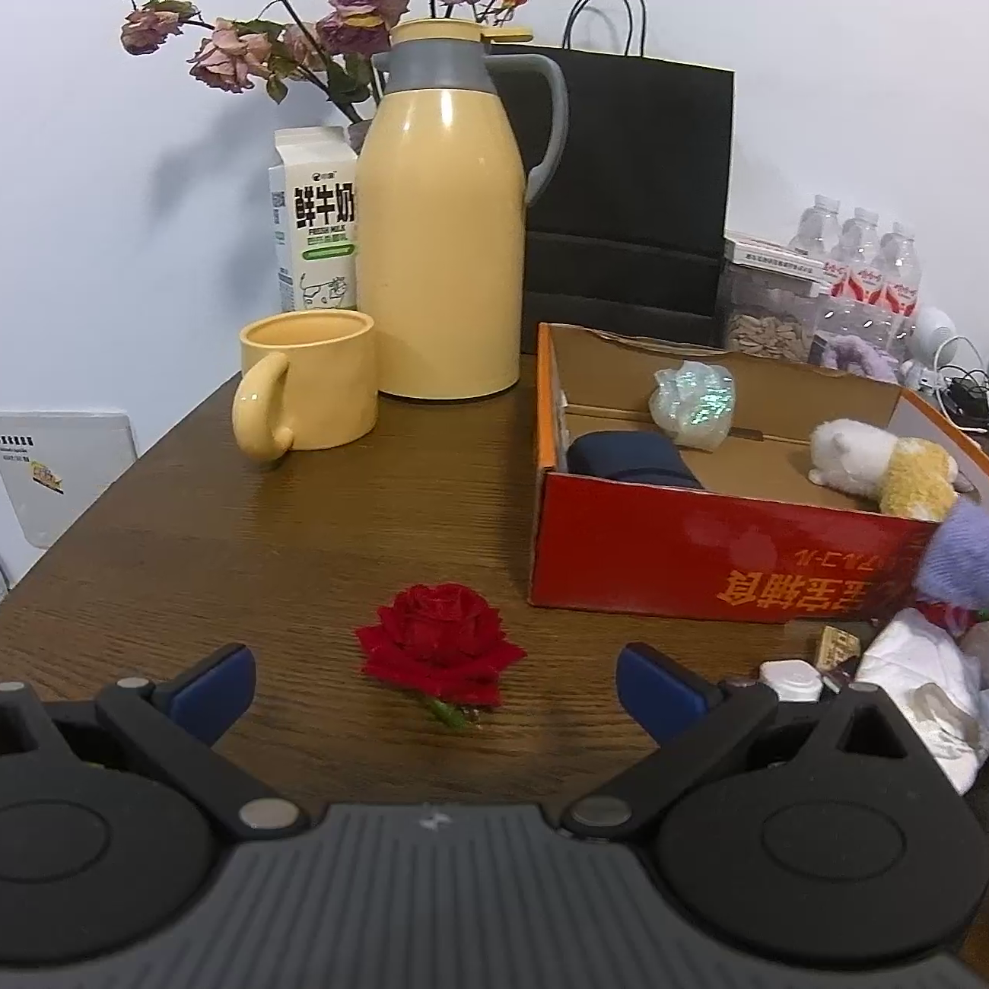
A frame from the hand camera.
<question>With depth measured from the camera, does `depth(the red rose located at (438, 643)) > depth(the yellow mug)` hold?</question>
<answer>no</answer>
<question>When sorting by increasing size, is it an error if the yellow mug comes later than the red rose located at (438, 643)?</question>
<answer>no</answer>
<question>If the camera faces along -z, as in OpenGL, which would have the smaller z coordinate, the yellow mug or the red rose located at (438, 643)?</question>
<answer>the yellow mug</answer>
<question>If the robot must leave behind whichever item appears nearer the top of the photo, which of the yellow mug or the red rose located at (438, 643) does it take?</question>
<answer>the red rose</answer>
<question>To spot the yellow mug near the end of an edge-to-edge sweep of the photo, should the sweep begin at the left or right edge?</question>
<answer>right</answer>
